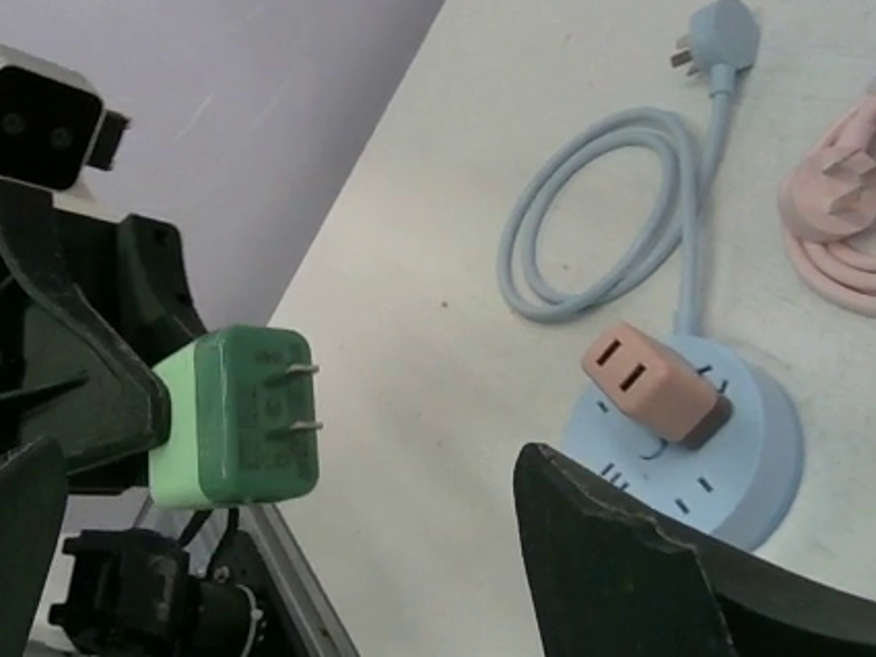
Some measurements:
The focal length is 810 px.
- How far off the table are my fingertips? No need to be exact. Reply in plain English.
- The tips are 10 in up.
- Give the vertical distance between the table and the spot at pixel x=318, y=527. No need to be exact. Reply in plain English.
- Its height is 0 in.
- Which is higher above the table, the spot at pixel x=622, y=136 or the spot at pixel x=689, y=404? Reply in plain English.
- It's the spot at pixel x=689, y=404.
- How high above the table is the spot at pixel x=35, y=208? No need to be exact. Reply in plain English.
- It's 11 in up.
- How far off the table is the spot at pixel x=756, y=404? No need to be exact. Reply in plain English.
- Its height is 1 in.
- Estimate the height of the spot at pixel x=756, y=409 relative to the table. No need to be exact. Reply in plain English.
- It's 1 in up.
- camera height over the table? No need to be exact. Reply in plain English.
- It's 12 in up.
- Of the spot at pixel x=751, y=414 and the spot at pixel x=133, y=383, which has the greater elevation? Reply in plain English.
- It's the spot at pixel x=133, y=383.
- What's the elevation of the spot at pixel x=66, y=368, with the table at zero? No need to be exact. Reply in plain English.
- Its height is 11 in.
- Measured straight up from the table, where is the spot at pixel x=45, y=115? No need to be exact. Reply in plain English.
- It's 12 in up.
